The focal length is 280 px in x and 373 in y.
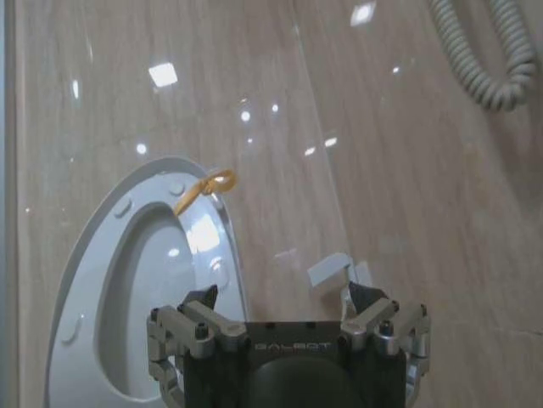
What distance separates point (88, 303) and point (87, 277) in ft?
0.15

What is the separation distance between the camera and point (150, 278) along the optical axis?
601mm

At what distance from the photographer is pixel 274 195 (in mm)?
890

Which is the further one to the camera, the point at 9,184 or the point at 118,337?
the point at 9,184

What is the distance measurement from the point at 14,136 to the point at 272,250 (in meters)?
0.96

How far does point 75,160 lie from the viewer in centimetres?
94.2

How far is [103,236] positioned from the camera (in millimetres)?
608

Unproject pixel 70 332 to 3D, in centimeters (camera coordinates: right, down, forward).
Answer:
(-39.2, 17.7, 52.0)

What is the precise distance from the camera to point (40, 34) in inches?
40.96

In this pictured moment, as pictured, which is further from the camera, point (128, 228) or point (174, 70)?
point (174, 70)

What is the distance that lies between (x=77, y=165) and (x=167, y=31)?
481 millimetres

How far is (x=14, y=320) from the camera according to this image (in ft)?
2.70

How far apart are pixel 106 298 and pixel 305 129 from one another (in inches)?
26.19

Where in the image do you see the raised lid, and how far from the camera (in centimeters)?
[93,246], 60.1 centimeters

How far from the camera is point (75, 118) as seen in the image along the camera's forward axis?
97.1 cm

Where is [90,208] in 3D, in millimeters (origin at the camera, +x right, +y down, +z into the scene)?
(-615, -2, 906)

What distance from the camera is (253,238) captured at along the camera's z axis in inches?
34.25
